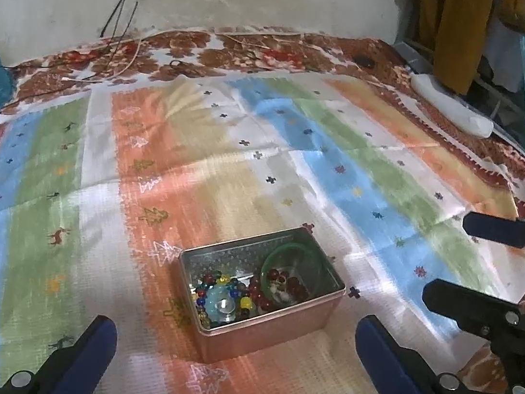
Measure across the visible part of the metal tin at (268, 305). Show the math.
Physical size: about 11.2 cm
Opposite edges: (251, 237), (278, 343)
Apparent size = sqrt((278 - 251)^2 + (343 - 237)^2) = 109 px
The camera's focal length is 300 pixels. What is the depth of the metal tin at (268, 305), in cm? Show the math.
Distance = focal length * physical size / apparent size = 300 * 11.2 / 109 = 30.8 cm
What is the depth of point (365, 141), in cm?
60.4
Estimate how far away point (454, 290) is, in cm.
10.7
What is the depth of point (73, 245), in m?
0.346
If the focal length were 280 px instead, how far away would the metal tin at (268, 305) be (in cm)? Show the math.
Distance = focal length * physical size / apparent size = 280 * 11.2 / 109 = 28.8 cm
